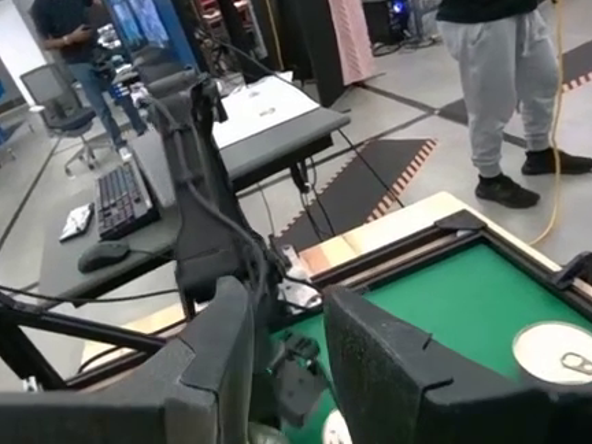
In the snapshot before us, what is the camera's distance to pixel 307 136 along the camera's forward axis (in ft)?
3.365

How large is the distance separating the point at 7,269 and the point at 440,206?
3221 millimetres

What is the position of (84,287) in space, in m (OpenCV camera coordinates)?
(-0.435, 0.134, 0.870)

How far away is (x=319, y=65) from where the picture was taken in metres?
3.694

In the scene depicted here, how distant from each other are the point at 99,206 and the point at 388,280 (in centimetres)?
79.1

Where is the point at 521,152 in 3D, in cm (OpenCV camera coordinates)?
(122.3, -37.9, 257.7)

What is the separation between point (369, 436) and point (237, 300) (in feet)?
0.118

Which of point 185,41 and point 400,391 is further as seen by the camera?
point 185,41

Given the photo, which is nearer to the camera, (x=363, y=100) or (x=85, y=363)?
(x=85, y=363)

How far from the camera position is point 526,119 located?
2.162m

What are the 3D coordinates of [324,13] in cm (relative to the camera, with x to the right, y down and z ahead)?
(21.4, -166.4, 358.2)

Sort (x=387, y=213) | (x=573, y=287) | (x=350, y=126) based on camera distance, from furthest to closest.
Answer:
(x=350, y=126)
(x=387, y=213)
(x=573, y=287)

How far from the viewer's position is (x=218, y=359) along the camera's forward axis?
2.64 inches

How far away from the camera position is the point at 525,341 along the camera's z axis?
539 mm

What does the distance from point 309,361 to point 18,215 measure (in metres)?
4.299

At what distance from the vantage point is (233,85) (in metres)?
1.379

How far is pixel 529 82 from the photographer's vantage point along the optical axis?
2.005 meters

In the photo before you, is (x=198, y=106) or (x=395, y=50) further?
(x=395, y=50)

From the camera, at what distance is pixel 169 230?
96.3 cm

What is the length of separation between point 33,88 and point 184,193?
5.011 meters

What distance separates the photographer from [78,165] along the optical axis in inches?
183.00

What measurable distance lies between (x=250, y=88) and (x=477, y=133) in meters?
1.200

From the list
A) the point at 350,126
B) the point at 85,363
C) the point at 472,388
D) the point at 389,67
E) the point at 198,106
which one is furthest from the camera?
the point at 389,67
